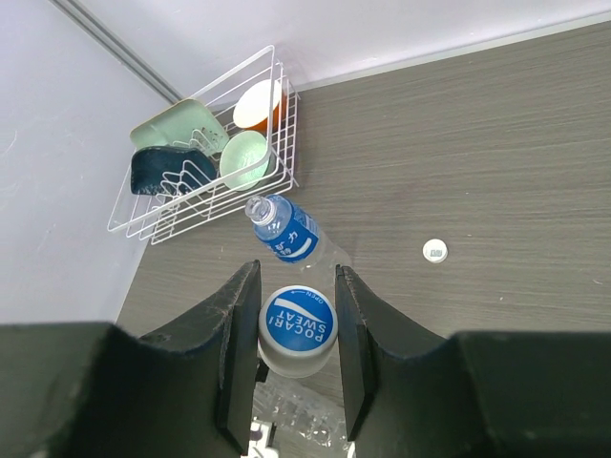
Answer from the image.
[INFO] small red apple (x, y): small red apple not found
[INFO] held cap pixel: (298, 332)
